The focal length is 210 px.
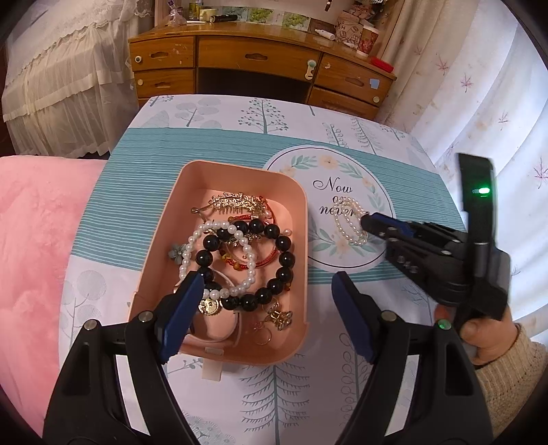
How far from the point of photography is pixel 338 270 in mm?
216

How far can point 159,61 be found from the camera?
0.638 m

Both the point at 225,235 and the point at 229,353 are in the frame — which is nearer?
the point at 229,353

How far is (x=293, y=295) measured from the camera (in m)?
0.180

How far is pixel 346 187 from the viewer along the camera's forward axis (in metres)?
0.285

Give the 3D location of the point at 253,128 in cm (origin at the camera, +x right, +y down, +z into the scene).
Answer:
(-2.5, -14.1, 32.2)

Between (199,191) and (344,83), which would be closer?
(199,191)

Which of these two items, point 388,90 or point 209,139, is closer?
point 209,139

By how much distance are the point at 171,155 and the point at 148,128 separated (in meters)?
0.093

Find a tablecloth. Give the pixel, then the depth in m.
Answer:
(212,143), 0.288 m

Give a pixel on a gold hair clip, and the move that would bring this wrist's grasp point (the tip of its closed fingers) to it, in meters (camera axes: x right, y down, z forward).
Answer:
(236,201), offset (-0.036, -0.050, 0.105)

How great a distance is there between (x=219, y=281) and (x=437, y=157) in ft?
2.387

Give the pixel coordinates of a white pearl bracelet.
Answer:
(219, 225)

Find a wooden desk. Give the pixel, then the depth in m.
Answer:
[260,65], 0.693 m

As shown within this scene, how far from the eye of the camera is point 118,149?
0.841ft

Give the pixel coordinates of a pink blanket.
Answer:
(37, 240)

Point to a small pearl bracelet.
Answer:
[349,222]

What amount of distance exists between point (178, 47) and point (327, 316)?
0.983m

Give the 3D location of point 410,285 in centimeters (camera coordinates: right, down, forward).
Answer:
(18.5, 9.2, 21.7)

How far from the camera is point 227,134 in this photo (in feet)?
1.003

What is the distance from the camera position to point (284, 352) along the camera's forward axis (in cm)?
13.8

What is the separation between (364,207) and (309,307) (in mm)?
160

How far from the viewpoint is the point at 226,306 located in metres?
0.151
